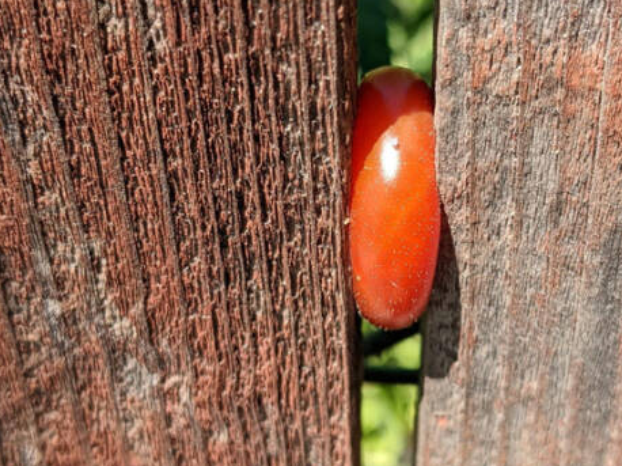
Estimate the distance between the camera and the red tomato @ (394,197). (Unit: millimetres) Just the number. 170
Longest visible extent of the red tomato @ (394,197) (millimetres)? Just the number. 31
